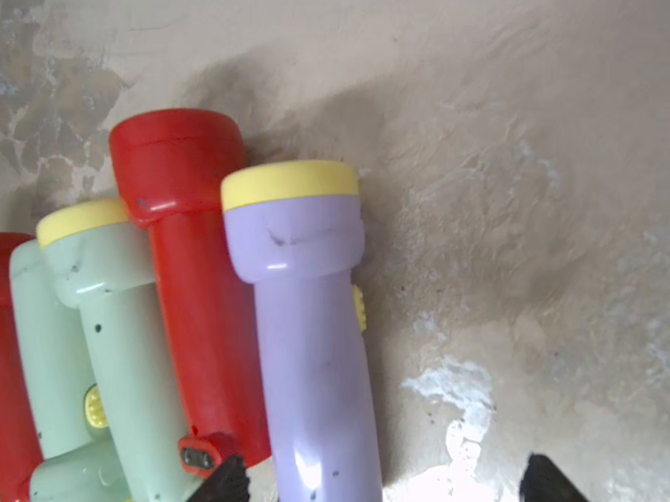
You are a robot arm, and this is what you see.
aligned with the red neighbour near (197, 290) within 4 centimetres?
Answer: no
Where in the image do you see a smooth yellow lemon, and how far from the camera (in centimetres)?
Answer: can't see any smooth yellow lemon
Find the lilac flashlight and give the pixel.
Answer: (313, 369)
